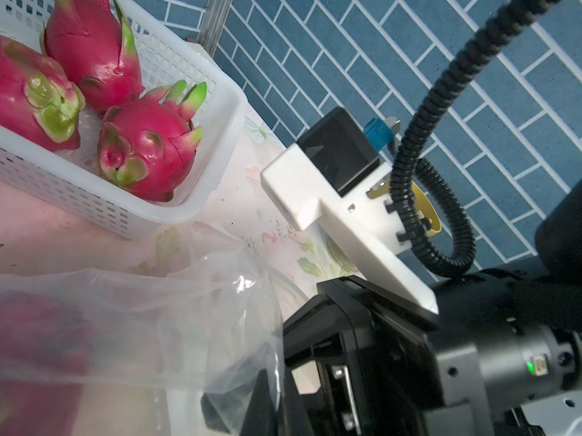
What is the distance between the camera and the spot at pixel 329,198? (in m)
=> Around 0.103 metres.
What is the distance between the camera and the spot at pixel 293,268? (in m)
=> Around 0.377 metres.
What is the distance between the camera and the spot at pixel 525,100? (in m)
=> Around 0.397 metres.
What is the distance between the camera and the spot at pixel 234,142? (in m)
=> Around 0.275 metres.
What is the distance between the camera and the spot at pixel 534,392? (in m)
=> Around 0.093 metres.
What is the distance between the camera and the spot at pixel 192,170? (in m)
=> Around 0.277 metres.
